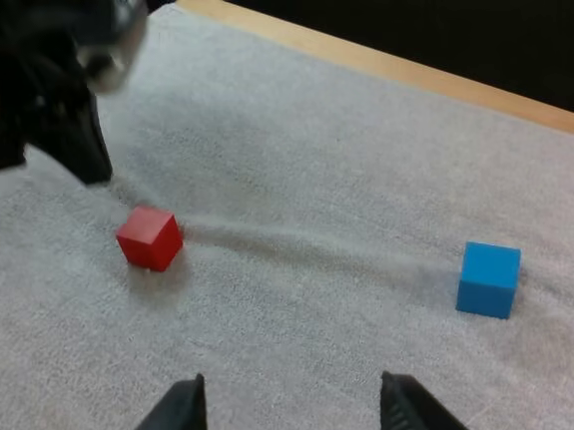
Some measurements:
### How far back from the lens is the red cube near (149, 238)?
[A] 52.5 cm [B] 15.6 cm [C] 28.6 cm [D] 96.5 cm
A

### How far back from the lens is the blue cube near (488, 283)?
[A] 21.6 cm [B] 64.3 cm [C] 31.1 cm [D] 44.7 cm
D

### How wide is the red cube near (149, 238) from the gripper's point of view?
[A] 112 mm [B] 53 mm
B

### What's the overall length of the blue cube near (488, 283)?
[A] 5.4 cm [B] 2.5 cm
A

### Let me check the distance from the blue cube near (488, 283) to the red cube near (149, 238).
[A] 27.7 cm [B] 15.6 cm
A

